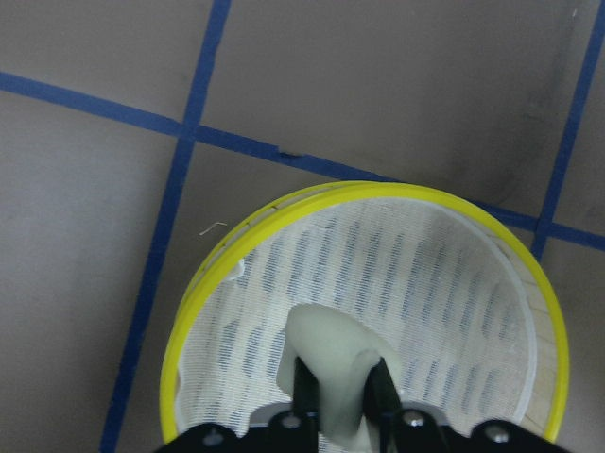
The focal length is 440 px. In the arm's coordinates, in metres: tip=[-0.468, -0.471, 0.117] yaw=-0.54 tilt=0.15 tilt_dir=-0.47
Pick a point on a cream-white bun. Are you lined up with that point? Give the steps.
Cream-white bun: pixel (332, 363)
Where the gripper would land: (338, 384)
Gap right in the image: about -0.005 m
Gap up in the image: about 0.014 m
Image right, in the arm's axes = (cos(yaw), sin(yaw)) = (cos(-0.54), sin(-0.54)) = (0.858, -0.514)
Image up, in the arm's axes = (-sin(yaw), cos(yaw)) = (0.514, 0.858)
Move = gap right * image right + gap up * image up = -0.005 * (0.858, -0.514) + 0.014 * (0.514, 0.858) = (0.003, 0.015) m
Goal = tip + move = (-0.468, -0.471) + (0.003, 0.015) = (-0.465, -0.456) m
Distance to move = sqrt(0.003^2 + 0.015^2) = 0.015 m
Lined up (within 0.02 m)? 0.015 < 0.02, so yes
